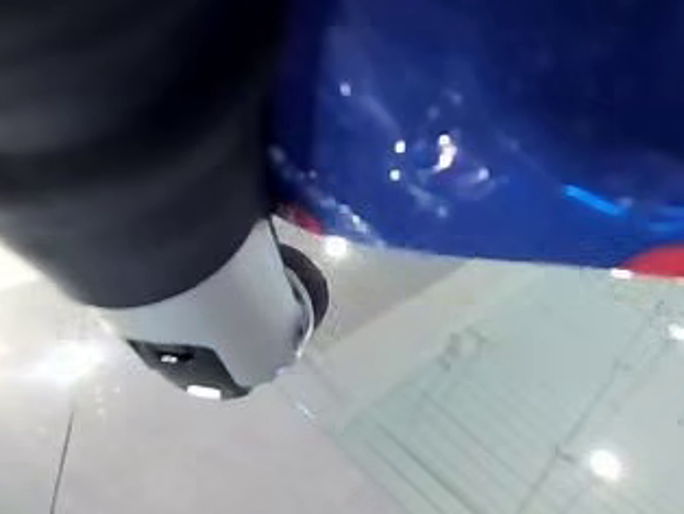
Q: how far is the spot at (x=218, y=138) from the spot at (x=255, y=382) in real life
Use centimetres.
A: 5.8 cm
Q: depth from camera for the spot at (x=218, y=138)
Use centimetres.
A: 7.1 cm
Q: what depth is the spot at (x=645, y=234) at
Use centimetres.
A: 7.9 cm
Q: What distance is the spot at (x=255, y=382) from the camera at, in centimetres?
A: 11.7 cm
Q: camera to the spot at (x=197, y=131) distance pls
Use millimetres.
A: 67 mm
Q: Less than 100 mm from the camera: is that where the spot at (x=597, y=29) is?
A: yes
